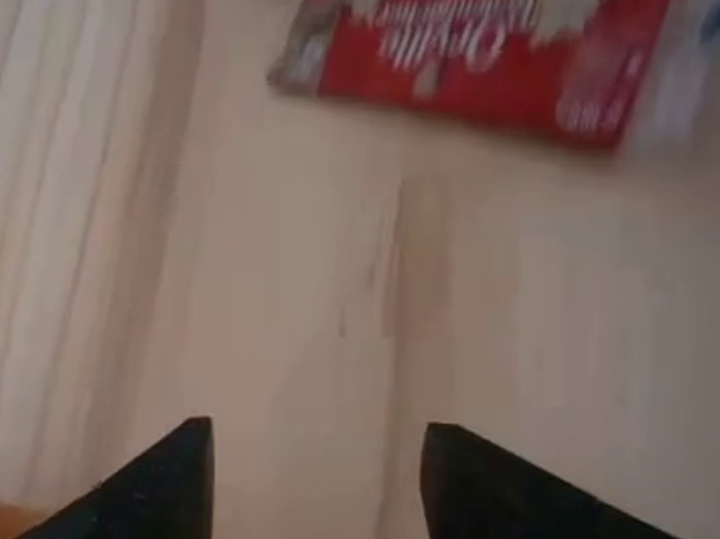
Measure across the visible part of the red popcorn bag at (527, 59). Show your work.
Real size ≈ 19.2 cm
Edge pixels: (280, 59), (708, 59)
Size in pixels = 708 − 280 = 428 px
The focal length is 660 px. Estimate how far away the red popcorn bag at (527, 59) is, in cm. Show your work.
Depth = focal length × real size ÷ size in pixels = 660 × 19.2 ÷ 428 = 29.6 cm
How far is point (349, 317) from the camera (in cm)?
28.4
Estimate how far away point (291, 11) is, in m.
0.354
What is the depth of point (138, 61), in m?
0.384
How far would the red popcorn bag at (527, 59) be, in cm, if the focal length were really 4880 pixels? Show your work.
Depth = focal length × real size ÷ size in pixels = 4880 × 19.2 ÷ 428 = 218.9 cm
